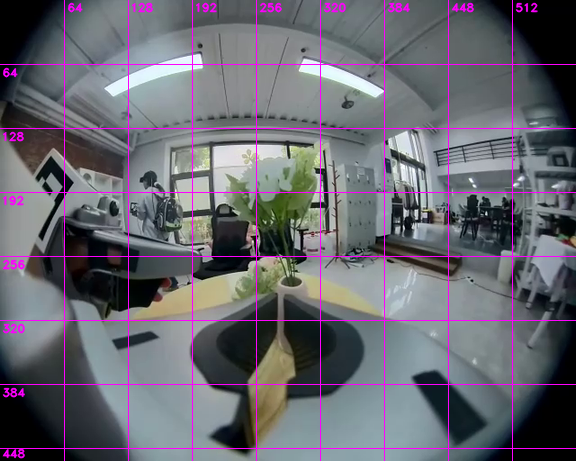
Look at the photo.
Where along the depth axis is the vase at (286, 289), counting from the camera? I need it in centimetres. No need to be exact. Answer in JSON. {"result_cm": 16}
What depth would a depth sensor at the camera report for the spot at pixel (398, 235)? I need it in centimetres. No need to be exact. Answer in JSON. {"result_cm": 270}
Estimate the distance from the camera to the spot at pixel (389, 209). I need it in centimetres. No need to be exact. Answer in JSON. {"result_cm": 274}
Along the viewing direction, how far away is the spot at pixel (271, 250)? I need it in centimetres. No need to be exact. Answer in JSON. {"result_cm": 183}
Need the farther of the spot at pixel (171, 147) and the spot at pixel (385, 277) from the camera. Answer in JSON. {"result": "spot at pixel (171, 147)"}
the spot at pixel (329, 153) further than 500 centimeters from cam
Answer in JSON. {"result": false}
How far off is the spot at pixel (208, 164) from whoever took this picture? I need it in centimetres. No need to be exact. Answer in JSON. {"result_cm": 244}
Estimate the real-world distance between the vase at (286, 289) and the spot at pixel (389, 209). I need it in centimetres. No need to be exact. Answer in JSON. {"result_cm": 366}
